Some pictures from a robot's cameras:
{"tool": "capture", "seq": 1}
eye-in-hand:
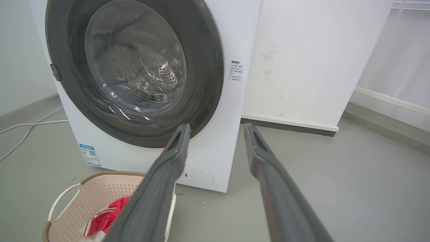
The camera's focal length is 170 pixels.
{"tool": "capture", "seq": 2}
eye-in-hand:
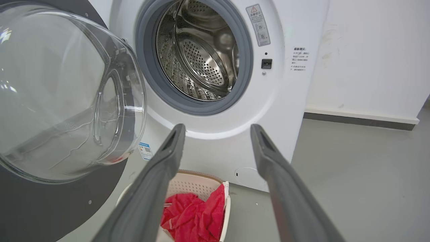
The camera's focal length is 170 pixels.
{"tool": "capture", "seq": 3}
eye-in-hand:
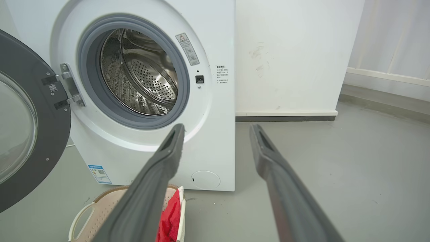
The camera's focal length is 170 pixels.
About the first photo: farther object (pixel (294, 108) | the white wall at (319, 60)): pixel (294, 108)
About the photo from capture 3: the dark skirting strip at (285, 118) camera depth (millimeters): 1121
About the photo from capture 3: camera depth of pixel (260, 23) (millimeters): 873
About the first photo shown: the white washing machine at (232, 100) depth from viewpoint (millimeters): 449
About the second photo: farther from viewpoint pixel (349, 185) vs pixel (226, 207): pixel (349, 185)
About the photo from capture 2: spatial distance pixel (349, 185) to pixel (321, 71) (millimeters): 557
